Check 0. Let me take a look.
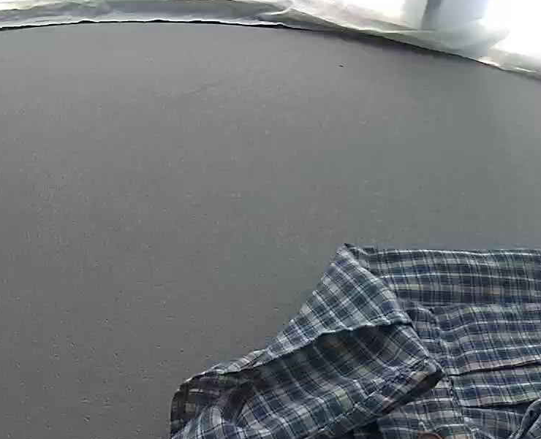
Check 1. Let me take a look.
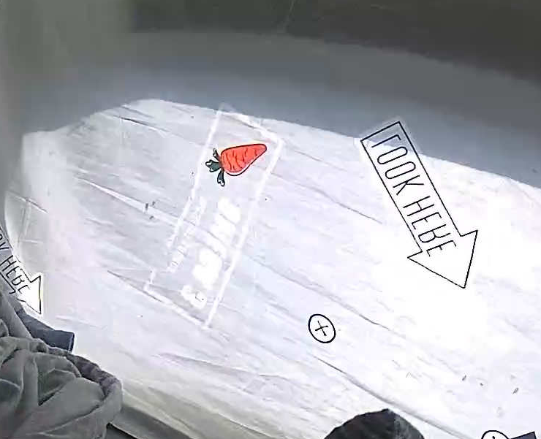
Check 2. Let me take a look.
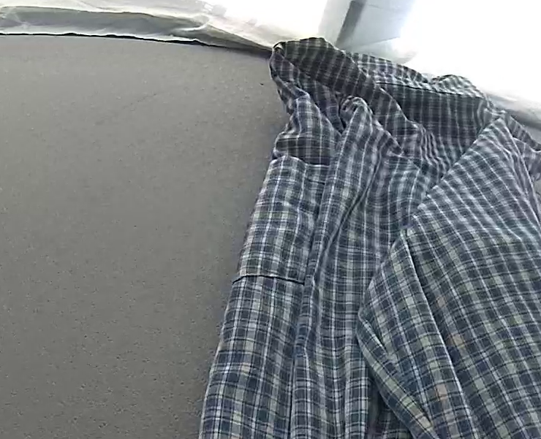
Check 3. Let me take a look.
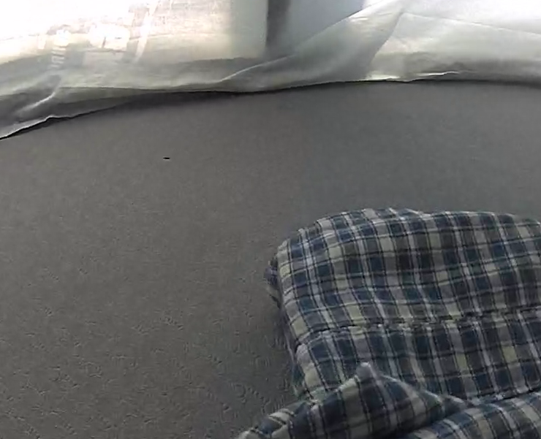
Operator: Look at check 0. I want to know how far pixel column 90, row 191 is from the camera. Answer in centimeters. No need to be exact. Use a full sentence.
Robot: The depth at pixel column 90, row 191 is 38 cm.
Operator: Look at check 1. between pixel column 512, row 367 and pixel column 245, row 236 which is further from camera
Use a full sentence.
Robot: Of pixel column 512, row 367 and pixel column 245, row 236, the one farther from the camera is pixel column 245, row 236.
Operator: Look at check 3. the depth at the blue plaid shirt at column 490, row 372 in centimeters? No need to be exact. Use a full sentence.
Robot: Measured from the camera, the blue plaid shirt at column 490, row 372 is 14 cm away.
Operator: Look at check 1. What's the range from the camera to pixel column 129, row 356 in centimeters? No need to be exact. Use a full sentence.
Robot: Looking through the camera, pixel column 129, row 356 is about 61 cm away.
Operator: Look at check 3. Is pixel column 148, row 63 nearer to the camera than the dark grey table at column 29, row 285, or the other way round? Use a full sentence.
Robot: In the comparison between the dark grey table at column 29, row 285 and pixel column 148, row 63, the closer to the camera is the dark grey table at column 29, row 285.
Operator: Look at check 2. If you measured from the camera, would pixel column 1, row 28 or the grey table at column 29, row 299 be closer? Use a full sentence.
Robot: Looking at pixel column 1, row 28 and the grey table at column 29, row 299, what sits nearer the lens is the grey table at column 29, row 299.
